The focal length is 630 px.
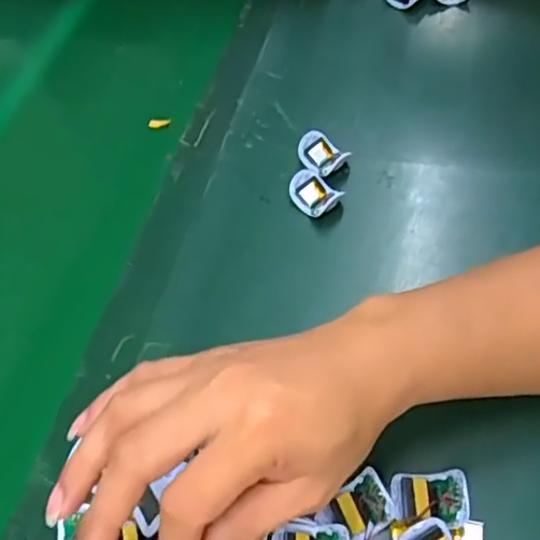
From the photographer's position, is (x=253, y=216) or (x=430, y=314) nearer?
(x=430, y=314)

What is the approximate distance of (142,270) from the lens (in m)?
0.48

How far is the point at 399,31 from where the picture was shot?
63.4 cm

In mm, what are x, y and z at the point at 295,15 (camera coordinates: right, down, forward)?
(27, -271, 652)

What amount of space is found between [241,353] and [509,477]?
0.18m

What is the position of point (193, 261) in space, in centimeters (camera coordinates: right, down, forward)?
(-5.8, -0.6, 47.9)

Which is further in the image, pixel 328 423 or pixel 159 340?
pixel 159 340

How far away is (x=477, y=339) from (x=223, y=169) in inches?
11.15

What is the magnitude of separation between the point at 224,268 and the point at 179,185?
0.310 feet

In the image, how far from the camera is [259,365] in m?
0.29

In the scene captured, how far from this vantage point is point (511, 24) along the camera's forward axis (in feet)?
2.07

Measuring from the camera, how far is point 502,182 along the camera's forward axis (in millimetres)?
489

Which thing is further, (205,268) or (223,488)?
(205,268)

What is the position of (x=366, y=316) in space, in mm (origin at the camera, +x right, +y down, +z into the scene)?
(51, 24, 328)

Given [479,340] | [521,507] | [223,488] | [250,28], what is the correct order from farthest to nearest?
[250,28]
[521,507]
[479,340]
[223,488]

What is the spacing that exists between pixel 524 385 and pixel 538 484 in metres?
0.06

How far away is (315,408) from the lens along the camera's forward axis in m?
0.28

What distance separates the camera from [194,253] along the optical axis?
481mm

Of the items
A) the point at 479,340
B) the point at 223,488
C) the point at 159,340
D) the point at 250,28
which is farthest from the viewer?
the point at 250,28

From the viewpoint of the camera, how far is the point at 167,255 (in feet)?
1.58

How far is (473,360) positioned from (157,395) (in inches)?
6.35

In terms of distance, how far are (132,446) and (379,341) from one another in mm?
125

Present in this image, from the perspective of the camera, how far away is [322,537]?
34.6 cm
